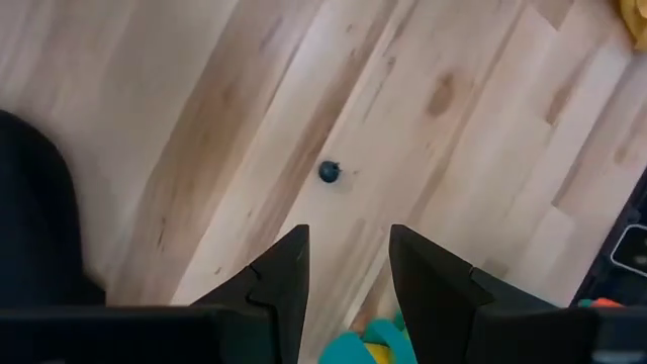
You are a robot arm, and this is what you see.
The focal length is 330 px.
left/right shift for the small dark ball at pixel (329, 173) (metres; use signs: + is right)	-0.008
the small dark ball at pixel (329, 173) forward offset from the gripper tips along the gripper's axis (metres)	0.112
